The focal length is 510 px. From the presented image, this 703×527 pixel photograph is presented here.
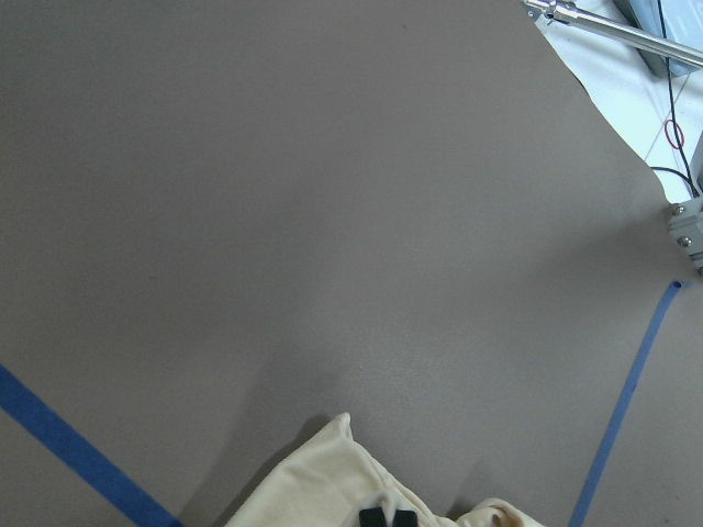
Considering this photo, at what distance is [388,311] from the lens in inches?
10.56

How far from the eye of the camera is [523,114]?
358 millimetres

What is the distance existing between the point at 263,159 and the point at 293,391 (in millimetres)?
113

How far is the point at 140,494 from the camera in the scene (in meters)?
0.20

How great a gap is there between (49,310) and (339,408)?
130mm

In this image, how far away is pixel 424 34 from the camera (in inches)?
12.91

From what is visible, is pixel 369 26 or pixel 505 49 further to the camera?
pixel 505 49

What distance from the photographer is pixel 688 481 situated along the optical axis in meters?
0.36

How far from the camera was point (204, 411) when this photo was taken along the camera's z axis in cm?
21.3

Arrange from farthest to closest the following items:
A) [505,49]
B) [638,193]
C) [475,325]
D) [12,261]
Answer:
[638,193] > [505,49] > [475,325] > [12,261]

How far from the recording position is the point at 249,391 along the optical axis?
224 millimetres

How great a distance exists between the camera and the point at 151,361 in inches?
8.17

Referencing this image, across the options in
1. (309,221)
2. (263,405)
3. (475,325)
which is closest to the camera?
(263,405)

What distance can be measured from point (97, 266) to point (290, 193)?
0.311 feet

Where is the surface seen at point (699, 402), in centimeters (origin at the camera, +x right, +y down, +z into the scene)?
(26.2, 10.3, 38.4)

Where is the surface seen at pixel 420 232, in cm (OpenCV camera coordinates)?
(3.9, -2.0, 29.1)

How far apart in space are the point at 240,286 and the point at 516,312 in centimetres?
17.3

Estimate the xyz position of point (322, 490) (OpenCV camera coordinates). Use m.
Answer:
(-0.013, 0.097, 0.221)

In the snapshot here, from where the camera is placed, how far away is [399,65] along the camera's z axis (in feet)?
1.02

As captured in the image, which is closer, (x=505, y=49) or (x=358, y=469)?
(x=358, y=469)

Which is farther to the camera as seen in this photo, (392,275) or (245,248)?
(392,275)

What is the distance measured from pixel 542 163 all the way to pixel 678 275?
0.16 meters

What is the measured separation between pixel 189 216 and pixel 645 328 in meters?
0.33
